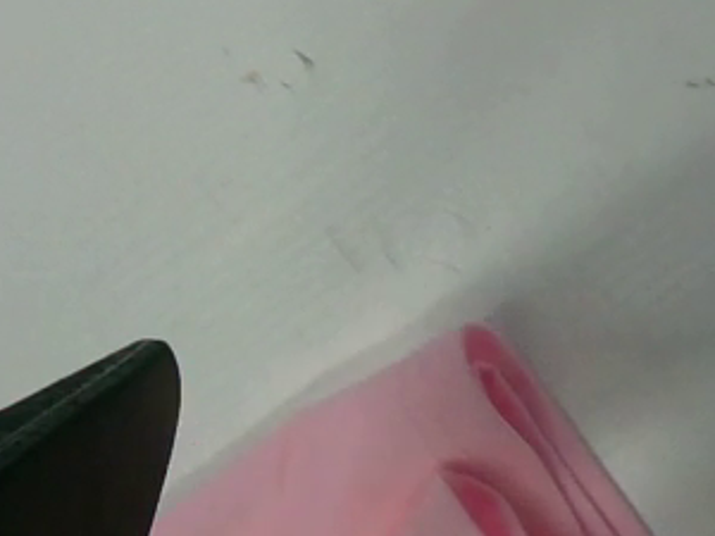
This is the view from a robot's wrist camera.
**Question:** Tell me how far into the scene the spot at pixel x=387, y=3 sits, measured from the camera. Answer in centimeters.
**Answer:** Close to 24.3 centimeters.

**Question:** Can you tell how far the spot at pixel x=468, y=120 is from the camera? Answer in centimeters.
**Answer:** Approximately 23.4 centimeters.

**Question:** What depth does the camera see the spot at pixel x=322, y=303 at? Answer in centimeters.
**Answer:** 24.8 centimeters or so.

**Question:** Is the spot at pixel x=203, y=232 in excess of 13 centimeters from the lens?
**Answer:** Yes.

